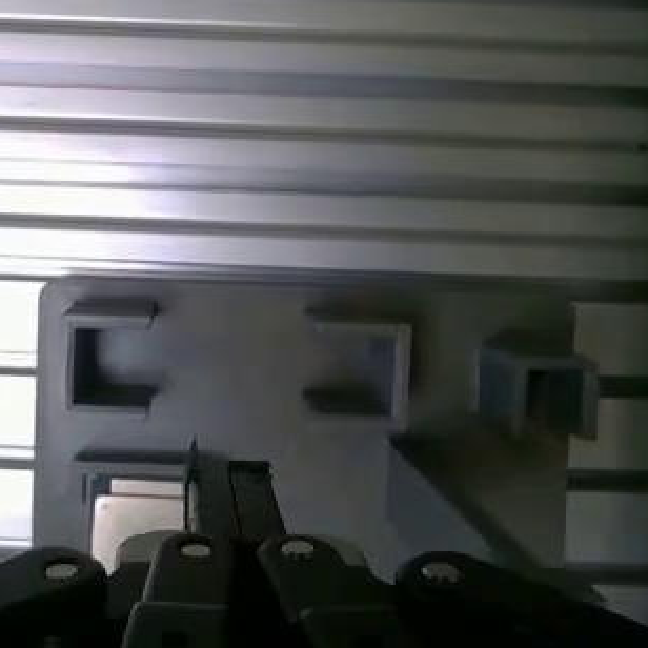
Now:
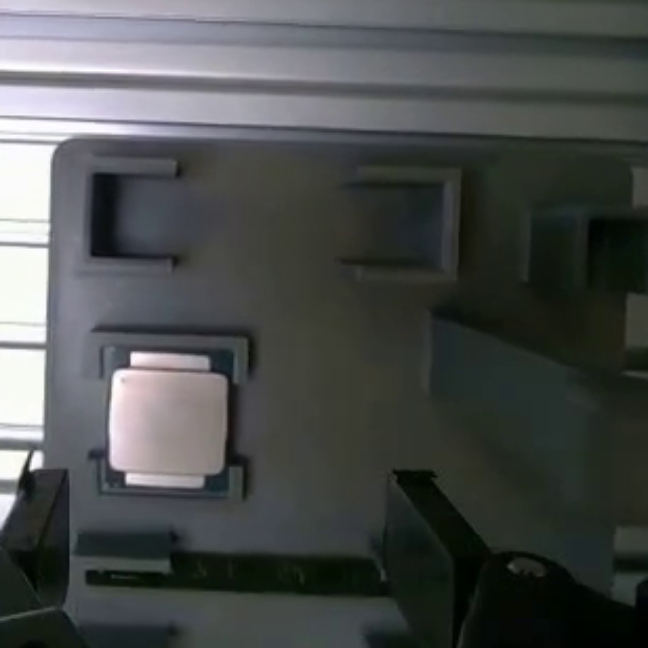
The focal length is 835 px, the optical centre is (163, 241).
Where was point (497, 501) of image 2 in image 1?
hidden
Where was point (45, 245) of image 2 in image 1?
[33, 372]
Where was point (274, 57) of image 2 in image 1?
[246, 202]
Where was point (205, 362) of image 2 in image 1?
[179, 489]
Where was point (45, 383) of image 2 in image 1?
[33, 503]
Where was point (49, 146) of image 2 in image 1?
[37, 282]
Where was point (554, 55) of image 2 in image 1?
[505, 200]
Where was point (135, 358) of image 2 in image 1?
[115, 485]
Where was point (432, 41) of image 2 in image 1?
[392, 187]
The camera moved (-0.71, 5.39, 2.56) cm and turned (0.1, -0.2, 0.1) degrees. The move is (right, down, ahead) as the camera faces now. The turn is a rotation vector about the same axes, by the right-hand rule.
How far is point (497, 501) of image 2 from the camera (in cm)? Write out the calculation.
Match in image 1: hidden, so can't triangulate
Depth ≈ 31.4 cm
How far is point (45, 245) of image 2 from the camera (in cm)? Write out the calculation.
Match in image 1: (33, 372)
Lens distortion: small
Corrected for the turn = (33, 372) rotated by (-0.1, 0.2, -0.1) degrees = (36, 374)
Parallax in y = 374 − 245 = 129 px
Pixels from centre = 374 − 241 = 133 px
Depth = (focal length × move down − pixels from centre × move ahead) / parallax = (835 × 5.39 − 133 × 2.56) / 129 = (4500.65 − 340.48) / 129 = 4160.17 / 129 = 32.2 cm
